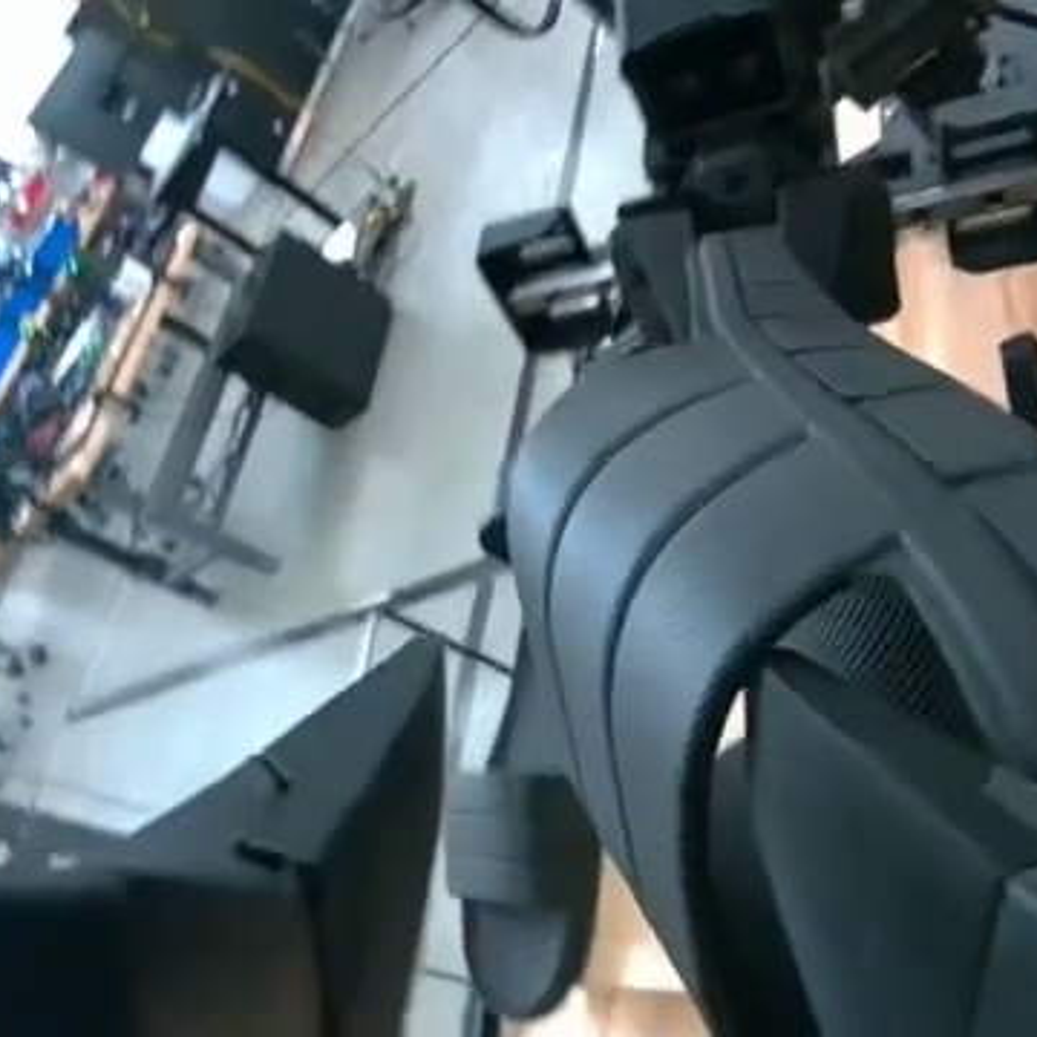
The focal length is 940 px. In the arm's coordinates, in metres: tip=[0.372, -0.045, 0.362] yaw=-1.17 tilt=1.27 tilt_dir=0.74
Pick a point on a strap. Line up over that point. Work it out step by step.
Strap: at (669, 649)
Where the gripper would land: (632, 701)
Error right in the picture ≈ 0.008 m
Error up in the picture ≈ 0.003 m
Picture right, in the arm's axes = (cos(yaw), sin(yaw)) = (cos(-1.17), sin(-1.17)) = (0.390, -0.921)
Picture up, in the arm's axes = (-sin(yaw), cos(yaw)) = (0.921, 0.390)
Move = error right * picture right + error up * picture up = 0.008 * (0.390, -0.921) + 0.003 * (0.921, 0.390) = (0.006, -0.006) m
Target = tip + move = (0.372, -0.045) + (0.006, -0.006) = (0.378, -0.051) m
Length of the move = sqrt(0.006^2 + (-0.006)^2) = 0.008 m
Lined up before the move (within 0.02 m)? 0.008 < 0.02, so yes
